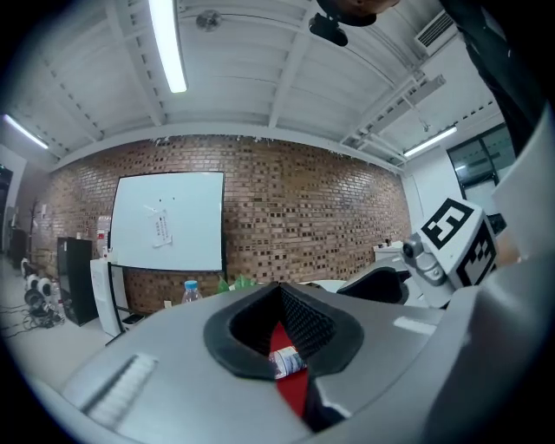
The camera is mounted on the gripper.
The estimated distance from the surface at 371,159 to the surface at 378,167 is 0.31 m.
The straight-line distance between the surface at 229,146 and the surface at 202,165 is 0.43 m.
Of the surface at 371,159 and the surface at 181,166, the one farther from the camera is the surface at 371,159.
